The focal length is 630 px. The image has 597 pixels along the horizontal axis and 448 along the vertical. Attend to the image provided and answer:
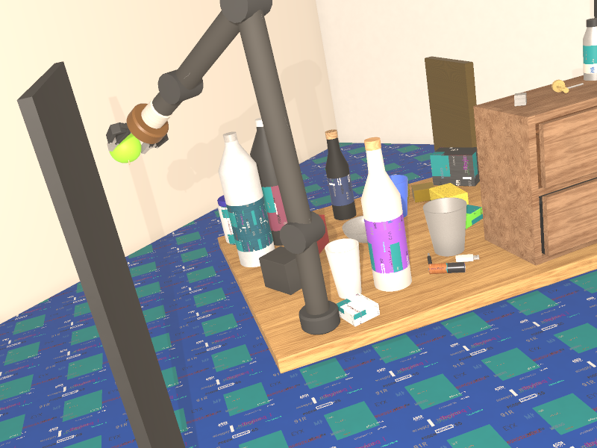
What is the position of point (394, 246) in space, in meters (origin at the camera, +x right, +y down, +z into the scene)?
(0.184, 0.044, 1.214)

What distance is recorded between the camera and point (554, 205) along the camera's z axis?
1.195 m

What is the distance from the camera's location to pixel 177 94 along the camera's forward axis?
113.8 centimetres

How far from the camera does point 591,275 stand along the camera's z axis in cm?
267.9

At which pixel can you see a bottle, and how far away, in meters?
(245, 202), 1.418 meters

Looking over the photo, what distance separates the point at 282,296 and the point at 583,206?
61.9cm

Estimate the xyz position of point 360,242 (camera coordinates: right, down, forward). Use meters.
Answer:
(0.144, 0.043, 1.473)

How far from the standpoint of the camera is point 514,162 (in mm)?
1204

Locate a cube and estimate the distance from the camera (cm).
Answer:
(520,99), 120.9 cm

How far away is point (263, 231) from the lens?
4.776ft

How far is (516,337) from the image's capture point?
2370mm

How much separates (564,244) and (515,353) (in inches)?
45.75

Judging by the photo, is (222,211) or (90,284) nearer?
(90,284)

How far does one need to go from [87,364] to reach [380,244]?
78.14 inches

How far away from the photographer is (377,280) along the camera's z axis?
125.6 centimetres

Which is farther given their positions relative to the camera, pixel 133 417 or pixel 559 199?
pixel 559 199

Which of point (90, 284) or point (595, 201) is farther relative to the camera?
point (595, 201)

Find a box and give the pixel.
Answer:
[280,271]

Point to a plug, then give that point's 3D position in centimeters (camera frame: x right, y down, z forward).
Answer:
[466, 257], at (34.7, 7.0, 130.2)

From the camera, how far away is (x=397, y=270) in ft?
4.042

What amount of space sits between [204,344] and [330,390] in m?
0.707
